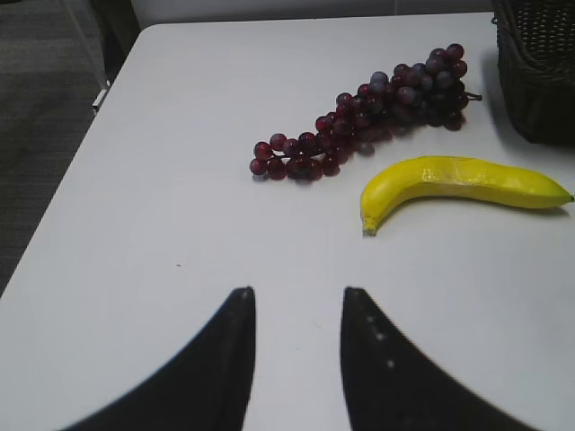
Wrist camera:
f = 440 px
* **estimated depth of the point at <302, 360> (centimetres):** 31.7
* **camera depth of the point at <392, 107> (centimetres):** 43.0
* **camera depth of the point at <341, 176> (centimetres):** 42.4
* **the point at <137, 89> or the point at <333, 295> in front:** point at <333, 295>
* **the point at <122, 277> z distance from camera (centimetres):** 37.3
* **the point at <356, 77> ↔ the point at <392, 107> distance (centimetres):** 9.8
